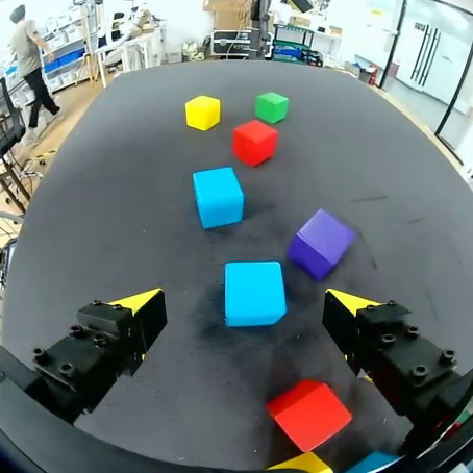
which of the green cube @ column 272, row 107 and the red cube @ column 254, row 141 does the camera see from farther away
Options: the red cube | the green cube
the green cube
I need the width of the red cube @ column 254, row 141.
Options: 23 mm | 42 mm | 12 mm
42 mm
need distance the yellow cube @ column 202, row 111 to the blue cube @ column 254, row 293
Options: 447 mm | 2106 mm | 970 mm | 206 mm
206 mm
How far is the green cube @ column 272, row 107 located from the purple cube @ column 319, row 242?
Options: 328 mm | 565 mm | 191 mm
191 mm
